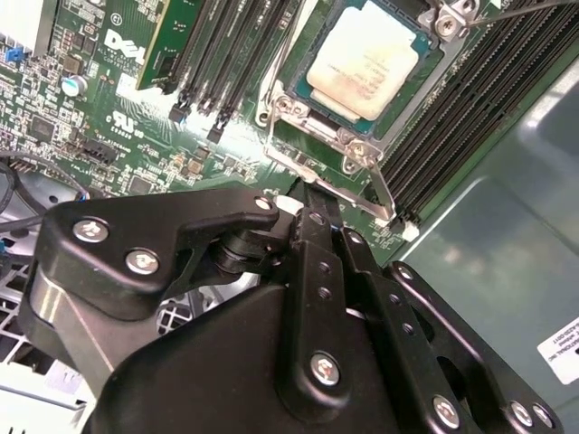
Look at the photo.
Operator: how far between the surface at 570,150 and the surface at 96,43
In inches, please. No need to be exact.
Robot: The distance is about 9 inches.
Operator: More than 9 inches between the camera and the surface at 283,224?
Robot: nope
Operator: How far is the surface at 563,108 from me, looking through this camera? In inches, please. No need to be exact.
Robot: About 7 inches.
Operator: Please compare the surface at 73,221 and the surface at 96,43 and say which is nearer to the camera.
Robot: The surface at 73,221 is closer to the camera.
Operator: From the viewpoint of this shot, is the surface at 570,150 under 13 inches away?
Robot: yep
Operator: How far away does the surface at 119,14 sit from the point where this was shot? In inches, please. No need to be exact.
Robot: Looks like 6 inches.
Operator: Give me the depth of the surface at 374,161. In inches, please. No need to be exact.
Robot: Looks like 8 inches.
